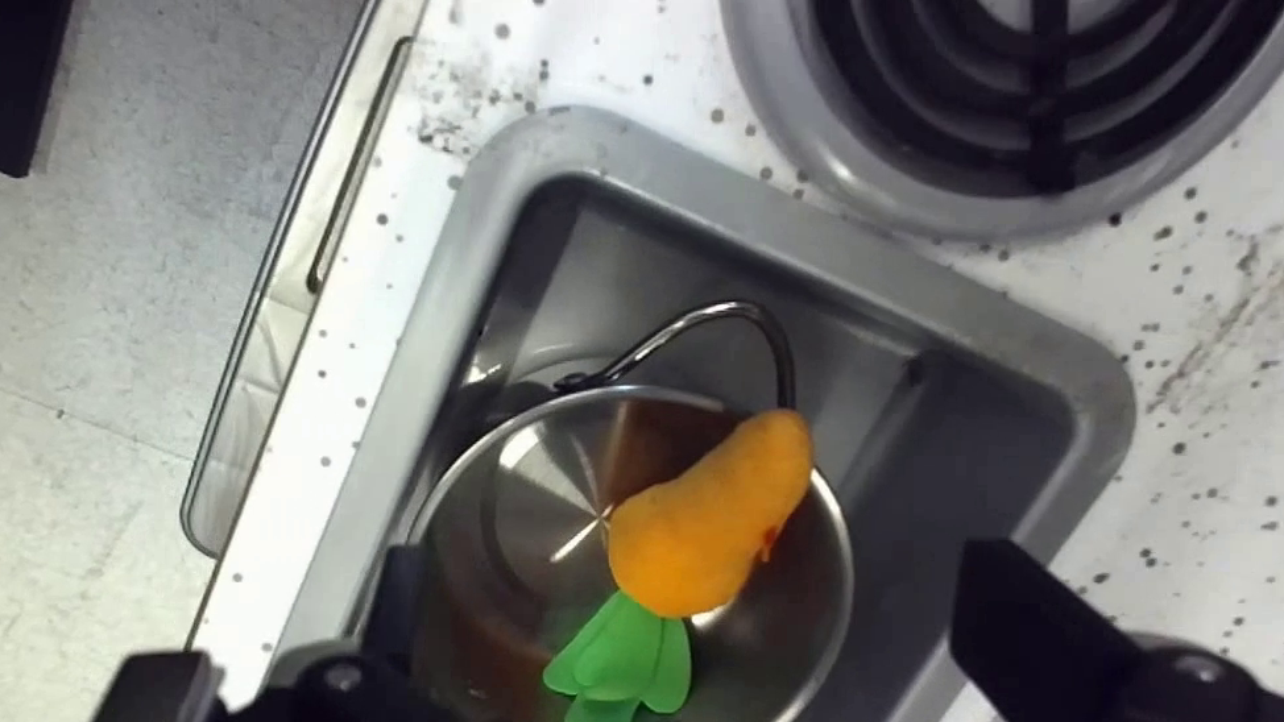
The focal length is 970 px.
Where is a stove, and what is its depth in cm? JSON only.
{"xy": [988, 115], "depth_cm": 21.4}
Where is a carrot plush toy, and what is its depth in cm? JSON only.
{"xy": [642, 675], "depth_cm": 28.4}
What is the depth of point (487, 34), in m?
0.215
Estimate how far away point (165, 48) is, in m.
0.742
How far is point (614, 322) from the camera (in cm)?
25.5
